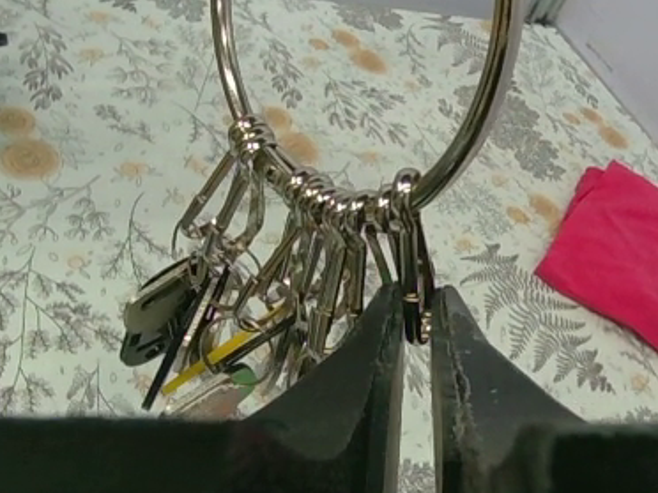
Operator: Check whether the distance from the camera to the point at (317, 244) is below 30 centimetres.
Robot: Yes.
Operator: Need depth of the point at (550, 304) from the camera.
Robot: Approximately 55.9 centimetres.
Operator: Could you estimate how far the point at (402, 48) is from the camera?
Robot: Approximately 76.3 centimetres.
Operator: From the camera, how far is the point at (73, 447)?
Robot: Approximately 3.6 centimetres.
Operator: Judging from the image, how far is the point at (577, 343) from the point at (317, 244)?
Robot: Approximately 43.4 centimetres.
